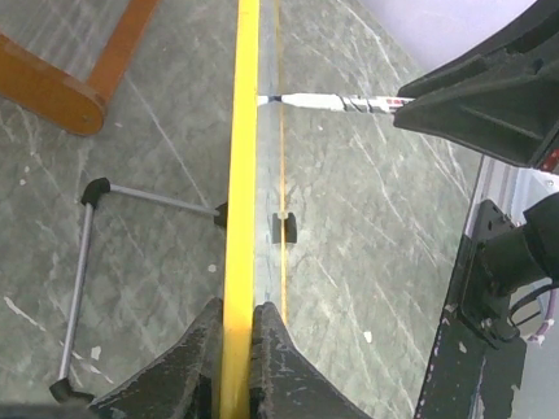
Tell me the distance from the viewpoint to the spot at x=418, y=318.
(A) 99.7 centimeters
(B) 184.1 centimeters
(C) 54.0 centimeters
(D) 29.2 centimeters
(C) 54.0 centimeters
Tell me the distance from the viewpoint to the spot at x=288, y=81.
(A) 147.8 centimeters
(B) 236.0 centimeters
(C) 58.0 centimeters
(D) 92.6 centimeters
(C) 58.0 centimeters
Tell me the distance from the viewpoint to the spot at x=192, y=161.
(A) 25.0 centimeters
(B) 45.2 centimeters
(B) 45.2 centimeters
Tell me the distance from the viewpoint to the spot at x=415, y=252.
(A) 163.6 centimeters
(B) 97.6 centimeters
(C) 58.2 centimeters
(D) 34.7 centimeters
(C) 58.2 centimeters
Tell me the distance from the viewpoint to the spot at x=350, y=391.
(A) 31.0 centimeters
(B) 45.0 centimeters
(B) 45.0 centimeters
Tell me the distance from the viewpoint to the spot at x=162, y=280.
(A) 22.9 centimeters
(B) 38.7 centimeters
(B) 38.7 centimeters
